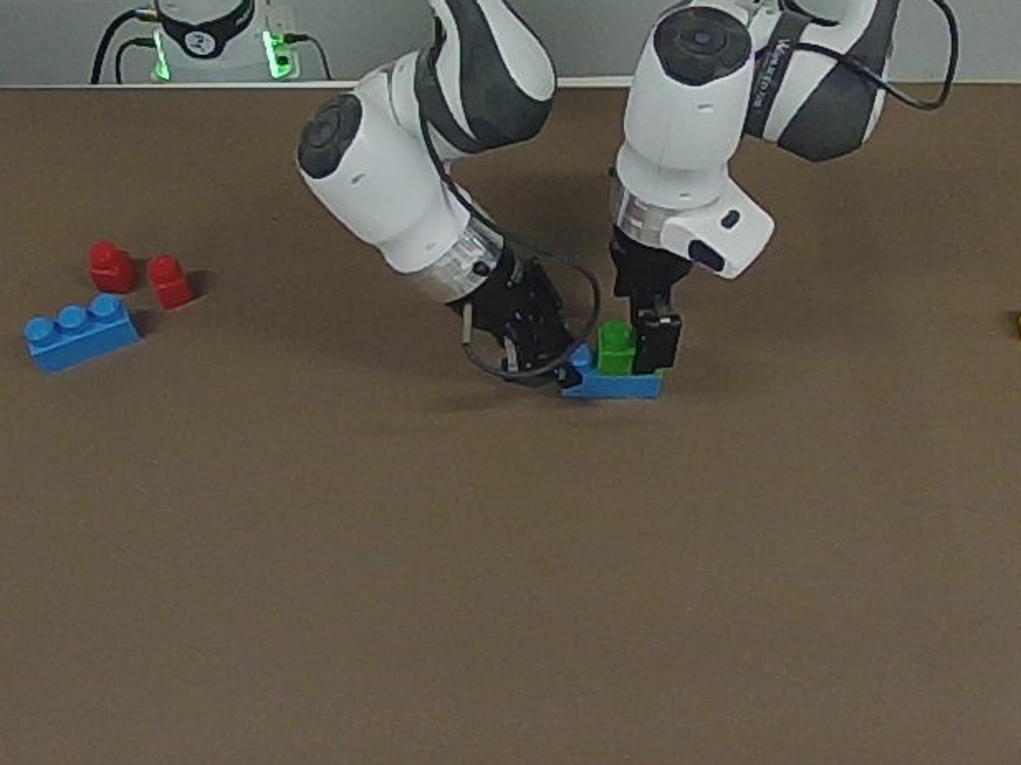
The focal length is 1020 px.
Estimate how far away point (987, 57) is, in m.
2.092
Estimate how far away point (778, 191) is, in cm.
116.0
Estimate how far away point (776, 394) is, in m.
1.001
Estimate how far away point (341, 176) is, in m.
0.754
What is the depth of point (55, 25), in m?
1.921
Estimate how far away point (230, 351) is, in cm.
101.8
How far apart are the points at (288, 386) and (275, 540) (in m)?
0.158
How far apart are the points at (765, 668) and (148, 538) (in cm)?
54.7
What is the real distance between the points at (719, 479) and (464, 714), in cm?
30.9
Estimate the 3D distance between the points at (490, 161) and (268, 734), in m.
0.640
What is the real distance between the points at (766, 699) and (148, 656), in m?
0.514
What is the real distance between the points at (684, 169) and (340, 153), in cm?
25.4
